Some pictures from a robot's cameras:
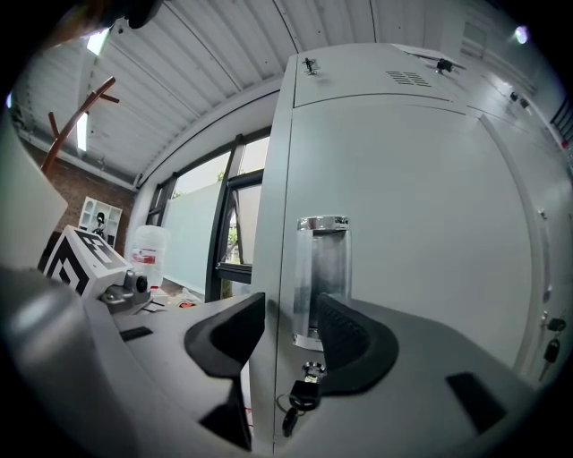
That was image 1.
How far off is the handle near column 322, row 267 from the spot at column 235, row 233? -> 127.4 centimetres
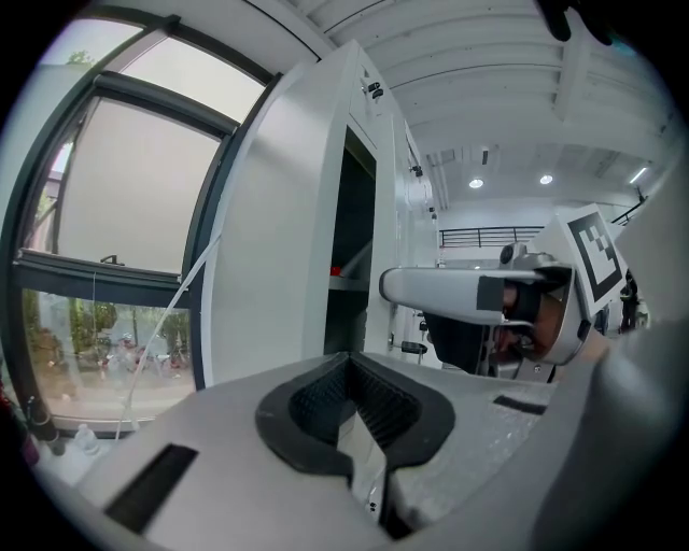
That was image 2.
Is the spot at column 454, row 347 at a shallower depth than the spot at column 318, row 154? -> Yep
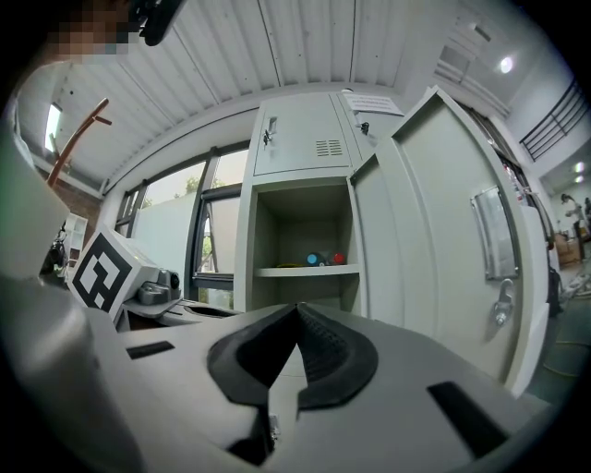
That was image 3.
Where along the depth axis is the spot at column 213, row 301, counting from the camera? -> 114.1 centimetres
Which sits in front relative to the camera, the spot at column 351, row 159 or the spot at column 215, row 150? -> The spot at column 351, row 159
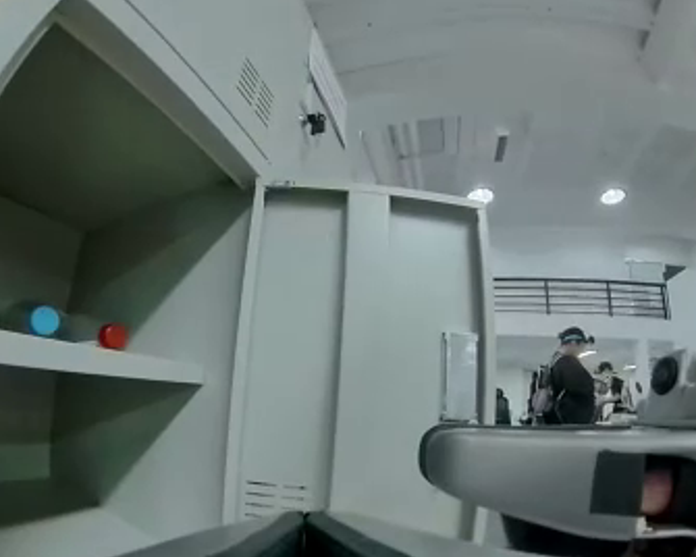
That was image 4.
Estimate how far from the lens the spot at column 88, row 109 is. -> 23.6 centimetres
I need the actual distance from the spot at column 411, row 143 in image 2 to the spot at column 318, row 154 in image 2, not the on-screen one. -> 58.5 centimetres
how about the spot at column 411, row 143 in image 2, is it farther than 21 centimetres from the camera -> Yep
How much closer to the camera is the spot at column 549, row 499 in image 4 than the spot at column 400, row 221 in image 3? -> 10.9 centimetres
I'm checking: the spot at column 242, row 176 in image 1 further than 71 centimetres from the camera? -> Yep
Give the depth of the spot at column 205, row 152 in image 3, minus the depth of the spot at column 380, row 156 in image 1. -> 135.2 centimetres
